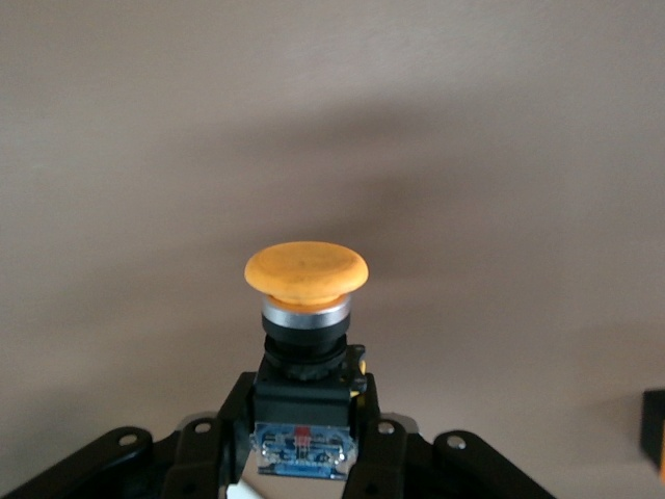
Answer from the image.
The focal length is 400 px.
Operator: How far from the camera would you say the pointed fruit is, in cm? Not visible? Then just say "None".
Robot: None
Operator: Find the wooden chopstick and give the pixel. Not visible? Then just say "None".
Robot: None
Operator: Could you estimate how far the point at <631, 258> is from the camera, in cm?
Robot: around 32.9 cm
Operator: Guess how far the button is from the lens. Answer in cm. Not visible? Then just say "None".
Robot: around 12.8 cm
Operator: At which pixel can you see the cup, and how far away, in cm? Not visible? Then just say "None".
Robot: None
